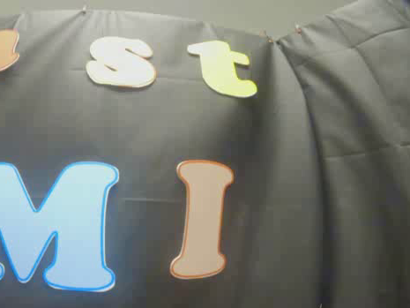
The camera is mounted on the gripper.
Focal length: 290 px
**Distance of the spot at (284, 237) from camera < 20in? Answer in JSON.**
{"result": false}

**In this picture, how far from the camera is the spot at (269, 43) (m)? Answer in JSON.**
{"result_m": 1.238}

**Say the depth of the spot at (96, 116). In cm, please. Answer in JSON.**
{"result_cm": 68.8}

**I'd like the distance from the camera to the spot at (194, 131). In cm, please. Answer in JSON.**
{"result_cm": 78.2}

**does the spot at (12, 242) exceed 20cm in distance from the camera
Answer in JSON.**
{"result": true}

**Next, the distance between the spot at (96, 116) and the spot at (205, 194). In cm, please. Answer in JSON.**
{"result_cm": 35.6}

